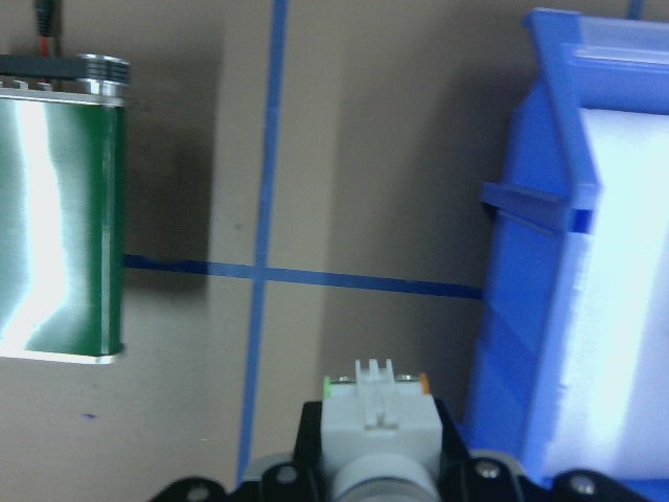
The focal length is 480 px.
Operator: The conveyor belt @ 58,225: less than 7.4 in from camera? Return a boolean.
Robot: false
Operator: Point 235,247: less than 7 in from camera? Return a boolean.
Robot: false
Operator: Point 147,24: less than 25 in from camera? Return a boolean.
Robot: true
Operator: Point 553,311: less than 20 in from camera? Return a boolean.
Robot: true
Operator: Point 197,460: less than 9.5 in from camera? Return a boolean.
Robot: false
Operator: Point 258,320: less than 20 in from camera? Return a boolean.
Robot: true
